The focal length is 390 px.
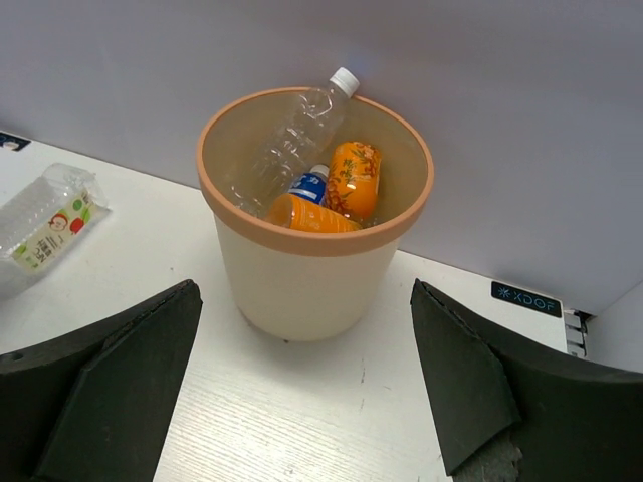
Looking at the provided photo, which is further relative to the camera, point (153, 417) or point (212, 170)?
point (212, 170)

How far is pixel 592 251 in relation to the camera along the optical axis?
54.4 cm

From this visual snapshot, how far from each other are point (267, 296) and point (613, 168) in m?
0.426

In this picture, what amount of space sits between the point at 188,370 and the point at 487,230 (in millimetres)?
456

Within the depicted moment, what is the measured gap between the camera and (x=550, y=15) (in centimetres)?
37.0

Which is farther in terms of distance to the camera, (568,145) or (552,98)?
(568,145)

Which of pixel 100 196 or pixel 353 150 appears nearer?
pixel 353 150

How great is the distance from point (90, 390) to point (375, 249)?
1.007ft

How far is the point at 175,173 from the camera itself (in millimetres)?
691

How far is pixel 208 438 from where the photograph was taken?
448 mm

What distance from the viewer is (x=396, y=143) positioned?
463 mm

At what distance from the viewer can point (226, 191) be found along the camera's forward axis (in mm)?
448

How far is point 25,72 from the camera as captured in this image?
62.6 cm

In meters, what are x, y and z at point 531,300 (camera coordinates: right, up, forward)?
(0.333, -0.085, 0.619)

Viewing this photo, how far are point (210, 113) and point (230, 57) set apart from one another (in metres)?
0.099

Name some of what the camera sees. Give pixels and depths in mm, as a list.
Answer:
- blue-labelled bottle (309,185): 489 mm
- white cap (345,81): 444 mm

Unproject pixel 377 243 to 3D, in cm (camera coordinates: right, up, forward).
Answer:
(5.0, 0.3, 35.6)

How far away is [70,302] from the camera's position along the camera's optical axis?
0.538 m
